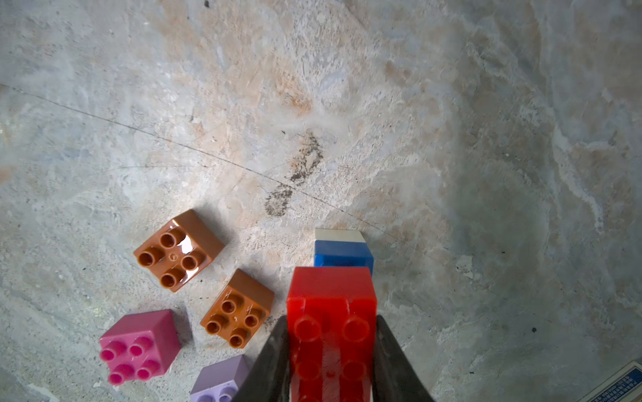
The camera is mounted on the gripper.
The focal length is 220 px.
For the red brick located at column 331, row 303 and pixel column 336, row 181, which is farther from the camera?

pixel column 336, row 181

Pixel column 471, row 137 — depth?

14.8 cm

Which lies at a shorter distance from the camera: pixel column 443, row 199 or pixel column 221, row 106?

pixel column 221, row 106

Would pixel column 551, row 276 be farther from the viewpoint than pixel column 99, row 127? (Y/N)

Y

